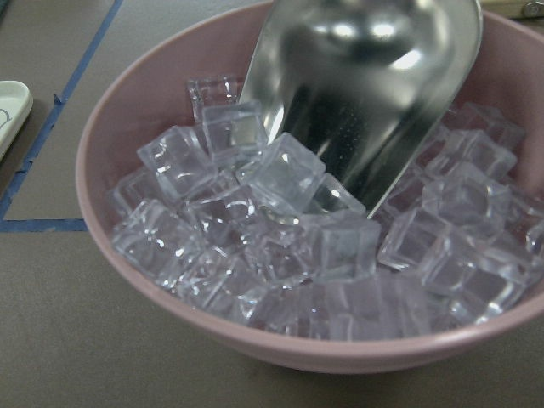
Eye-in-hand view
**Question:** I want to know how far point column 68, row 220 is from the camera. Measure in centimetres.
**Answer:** That's 26.2 centimetres.

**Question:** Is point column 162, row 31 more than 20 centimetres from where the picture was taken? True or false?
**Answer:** True

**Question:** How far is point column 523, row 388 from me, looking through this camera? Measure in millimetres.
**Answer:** Roughly 177 millimetres from the viewpoint.

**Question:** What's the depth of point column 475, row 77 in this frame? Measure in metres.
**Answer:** Maybe 0.199 metres.

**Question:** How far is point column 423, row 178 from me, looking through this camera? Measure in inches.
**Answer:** 7.4 inches.

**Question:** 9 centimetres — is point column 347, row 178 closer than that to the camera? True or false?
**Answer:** False

